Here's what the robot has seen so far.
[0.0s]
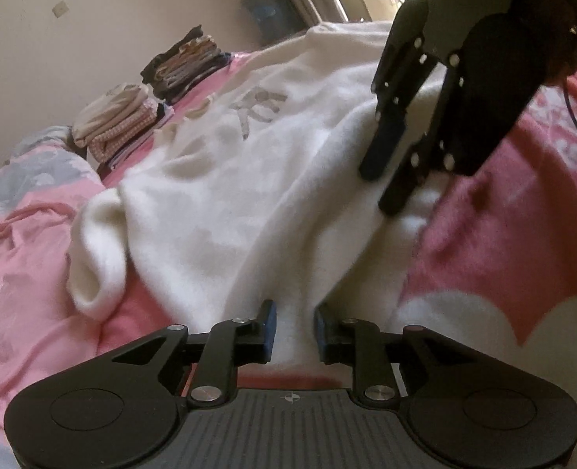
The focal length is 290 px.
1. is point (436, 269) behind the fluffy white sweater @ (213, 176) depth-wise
No.
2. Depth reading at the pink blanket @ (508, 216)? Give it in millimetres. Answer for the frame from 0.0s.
About 139 millimeters.
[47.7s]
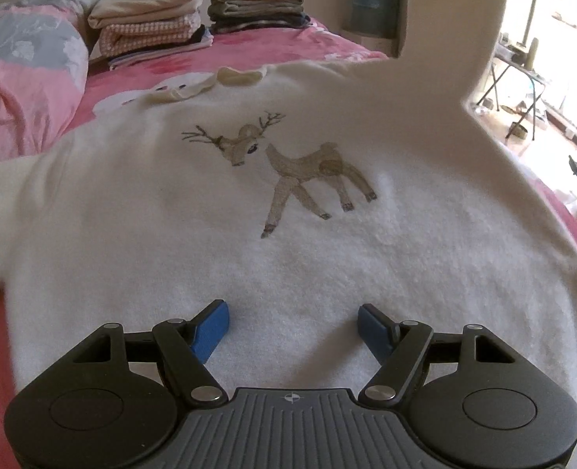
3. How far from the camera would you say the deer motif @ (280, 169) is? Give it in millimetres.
About 231 millimeters.
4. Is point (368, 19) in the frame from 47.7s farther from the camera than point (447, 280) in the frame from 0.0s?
Yes.
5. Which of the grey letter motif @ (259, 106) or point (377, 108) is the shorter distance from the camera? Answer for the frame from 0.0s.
Point (377, 108).
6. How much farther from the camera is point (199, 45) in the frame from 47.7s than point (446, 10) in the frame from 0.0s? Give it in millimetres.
434 millimeters.
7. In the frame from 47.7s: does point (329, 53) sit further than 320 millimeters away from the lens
Yes.
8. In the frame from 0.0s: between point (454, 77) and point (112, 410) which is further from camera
Point (454, 77).
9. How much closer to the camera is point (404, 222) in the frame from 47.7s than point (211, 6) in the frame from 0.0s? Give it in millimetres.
1104 millimeters.
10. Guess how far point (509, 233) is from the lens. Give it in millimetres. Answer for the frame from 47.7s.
About 187 millimeters.
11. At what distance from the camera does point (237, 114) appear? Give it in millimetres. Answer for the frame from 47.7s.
About 297 millimeters.
